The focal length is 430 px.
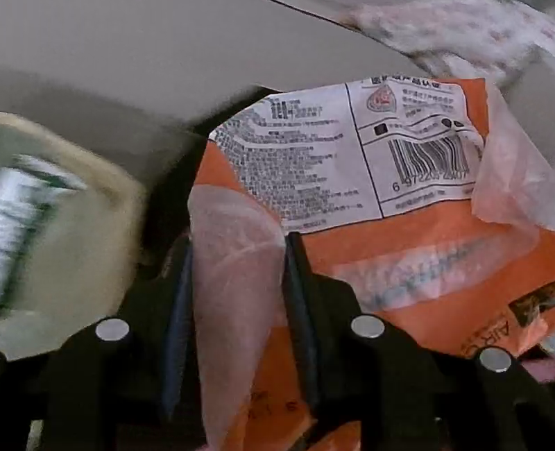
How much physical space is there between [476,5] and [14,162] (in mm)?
1044

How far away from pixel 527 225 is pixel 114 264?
0.789ft

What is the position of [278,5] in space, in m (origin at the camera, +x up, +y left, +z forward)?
(0.511, -0.010, 0.902)

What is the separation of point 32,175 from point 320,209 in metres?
0.246

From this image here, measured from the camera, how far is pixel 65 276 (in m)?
0.232

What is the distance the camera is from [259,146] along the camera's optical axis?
14.3cm

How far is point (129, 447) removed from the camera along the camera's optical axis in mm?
201

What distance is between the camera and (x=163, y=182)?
0.559 m

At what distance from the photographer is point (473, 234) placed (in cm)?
12.4

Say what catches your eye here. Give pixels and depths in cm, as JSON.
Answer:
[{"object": "big orange snack bag", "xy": [386, 218], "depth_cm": 12.8}]

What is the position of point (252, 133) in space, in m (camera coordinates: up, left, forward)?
(0.032, 0.009, 0.147)

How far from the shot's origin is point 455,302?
0.120m

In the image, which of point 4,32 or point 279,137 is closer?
point 279,137

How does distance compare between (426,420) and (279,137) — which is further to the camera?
(279,137)

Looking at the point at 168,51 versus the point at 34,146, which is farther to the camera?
the point at 168,51

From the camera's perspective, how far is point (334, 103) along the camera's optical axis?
150mm

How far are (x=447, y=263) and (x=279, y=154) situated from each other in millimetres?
65

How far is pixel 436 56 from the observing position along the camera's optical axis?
89.2 centimetres
